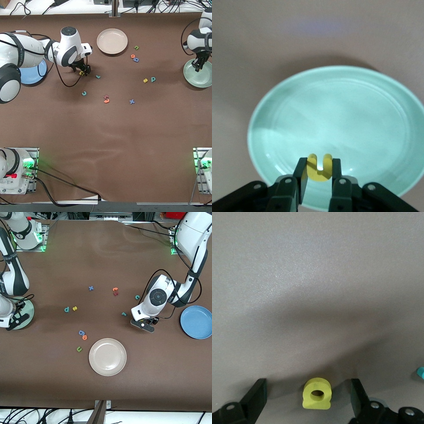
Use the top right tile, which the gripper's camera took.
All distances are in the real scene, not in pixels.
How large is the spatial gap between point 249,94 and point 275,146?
6.8 centimetres

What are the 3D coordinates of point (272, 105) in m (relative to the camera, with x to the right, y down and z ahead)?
(-0.046, -0.001, 0.177)

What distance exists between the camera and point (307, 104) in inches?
7.18

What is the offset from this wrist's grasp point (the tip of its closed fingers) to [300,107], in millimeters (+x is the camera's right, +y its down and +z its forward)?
(-21, -59, 21)

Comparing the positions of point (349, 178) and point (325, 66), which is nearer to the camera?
point (349, 178)

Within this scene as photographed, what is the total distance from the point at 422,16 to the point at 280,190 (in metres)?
0.18

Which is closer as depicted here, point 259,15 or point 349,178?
point 349,178

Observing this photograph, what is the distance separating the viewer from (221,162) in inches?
9.66

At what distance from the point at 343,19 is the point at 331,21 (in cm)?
1.2

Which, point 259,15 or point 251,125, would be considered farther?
point 251,125

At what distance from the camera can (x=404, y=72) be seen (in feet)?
0.54

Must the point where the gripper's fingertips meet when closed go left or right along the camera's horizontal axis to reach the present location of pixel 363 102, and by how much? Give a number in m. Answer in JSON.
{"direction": "right", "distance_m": 0.045}

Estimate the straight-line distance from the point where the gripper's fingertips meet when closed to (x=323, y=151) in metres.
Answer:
0.05

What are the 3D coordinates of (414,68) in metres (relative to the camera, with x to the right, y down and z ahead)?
(0.095, -0.037, 0.161)

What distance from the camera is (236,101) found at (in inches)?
7.86

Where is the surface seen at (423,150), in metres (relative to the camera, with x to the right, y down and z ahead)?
(0.116, 0.049, 0.178)

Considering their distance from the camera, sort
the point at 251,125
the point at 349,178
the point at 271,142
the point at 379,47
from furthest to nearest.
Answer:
the point at 271,142 > the point at 251,125 > the point at 379,47 > the point at 349,178

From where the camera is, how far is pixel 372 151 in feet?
0.67

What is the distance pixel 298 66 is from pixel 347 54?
0.05 meters

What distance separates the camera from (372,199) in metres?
0.10

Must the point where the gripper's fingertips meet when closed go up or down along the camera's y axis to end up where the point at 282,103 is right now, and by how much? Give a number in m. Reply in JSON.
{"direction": "up", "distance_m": 0.063}

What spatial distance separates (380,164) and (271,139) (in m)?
0.14

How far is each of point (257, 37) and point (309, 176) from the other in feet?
0.45

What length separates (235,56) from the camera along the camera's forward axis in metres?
0.18

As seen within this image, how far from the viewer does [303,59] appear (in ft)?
0.56

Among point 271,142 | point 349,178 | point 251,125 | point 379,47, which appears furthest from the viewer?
point 271,142

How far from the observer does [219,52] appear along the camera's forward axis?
17.7cm
